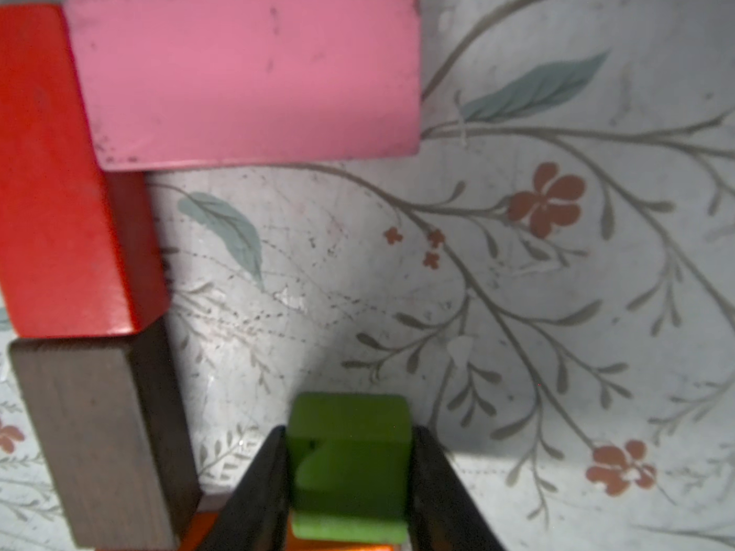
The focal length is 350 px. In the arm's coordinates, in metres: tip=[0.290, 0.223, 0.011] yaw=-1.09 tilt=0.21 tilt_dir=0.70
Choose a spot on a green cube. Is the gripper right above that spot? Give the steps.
Green cube: at (349, 463)
Going straight down, the gripper lands at: (356, 446)
Gap right in the picture ≈ -0.001 m
Gap up in the picture ≈ 0.007 m, after correcting for the viewing angle (in raw pixels, the point is below the landing spot)
Picture right, in the arm's axes = (cos(yaw), sin(yaw)) = (cos(-1.09), sin(-1.09)) = (0.462, -0.887)
Picture up, in the arm's axes = (-sin(yaw), cos(yaw)) = (0.887, 0.462)
Move = gap right * picture right + gap up * picture up = -0.001 * (0.462, -0.887) + 0.007 * (0.887, 0.462) = (0.006, 0.004) m
Target = tip + move = (0.290, 0.223) + (0.006, 0.004) = (0.296, 0.227) m
Distance to move = sqrt(0.006^2 + 0.004^2) = 0.007 m
Lined up (within 0.02 m)? 0.007 < 0.02, so yes
